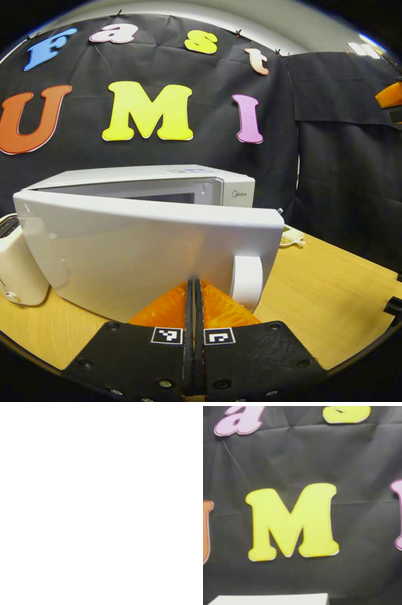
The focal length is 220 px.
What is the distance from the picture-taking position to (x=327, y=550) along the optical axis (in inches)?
30.62

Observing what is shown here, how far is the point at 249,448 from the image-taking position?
0.87 metres

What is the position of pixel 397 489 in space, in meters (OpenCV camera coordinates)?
(0.341, -0.081, 0.751)

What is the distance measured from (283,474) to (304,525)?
0.24 meters

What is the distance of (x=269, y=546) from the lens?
0.82 m

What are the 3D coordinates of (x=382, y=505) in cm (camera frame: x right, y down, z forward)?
(29.1, -0.4, 75.6)

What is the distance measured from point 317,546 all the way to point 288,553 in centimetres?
11.3

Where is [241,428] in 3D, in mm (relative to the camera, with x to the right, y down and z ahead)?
(-298, -400, 878)

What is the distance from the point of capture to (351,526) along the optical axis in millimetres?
770

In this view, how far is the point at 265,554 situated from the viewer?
2.693 ft

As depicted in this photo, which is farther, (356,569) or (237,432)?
(237,432)

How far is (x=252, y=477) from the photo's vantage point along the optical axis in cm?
85.7

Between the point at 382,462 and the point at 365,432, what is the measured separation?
16.4 cm

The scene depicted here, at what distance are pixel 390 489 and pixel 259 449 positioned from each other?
1.828 ft

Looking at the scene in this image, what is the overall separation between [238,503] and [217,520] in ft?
0.36

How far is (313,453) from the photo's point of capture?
83.0 cm

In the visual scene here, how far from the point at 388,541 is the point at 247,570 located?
57.0 cm

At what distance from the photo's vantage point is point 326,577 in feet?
2.50

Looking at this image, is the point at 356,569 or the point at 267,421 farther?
the point at 267,421

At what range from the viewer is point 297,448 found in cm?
84.2
